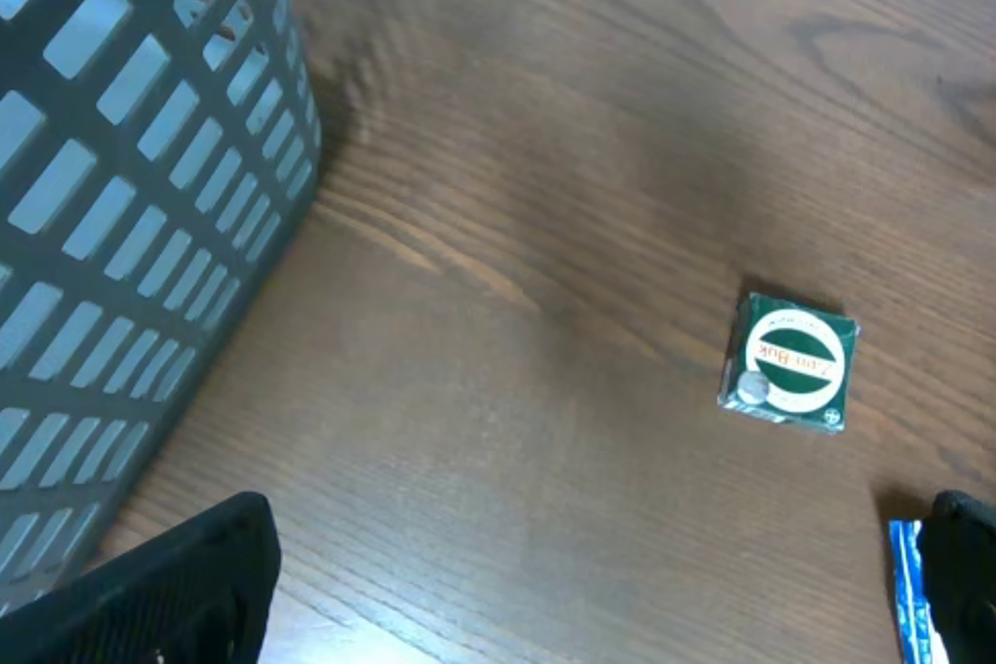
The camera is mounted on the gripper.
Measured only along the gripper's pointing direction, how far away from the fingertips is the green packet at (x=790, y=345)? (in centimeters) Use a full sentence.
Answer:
The axial distance from the jaws to the green packet at (x=790, y=345) is 24.0 cm.
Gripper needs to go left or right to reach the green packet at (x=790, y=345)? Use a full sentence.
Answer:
Horizontally, the green packet at (x=790, y=345) is offset from the gripper to the right.
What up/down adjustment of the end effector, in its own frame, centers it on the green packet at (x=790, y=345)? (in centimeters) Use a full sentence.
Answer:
The TCP, moving up or down in gripper coordinates to center on the green packet at (x=790, y=345), needs to go 10.9 cm down.
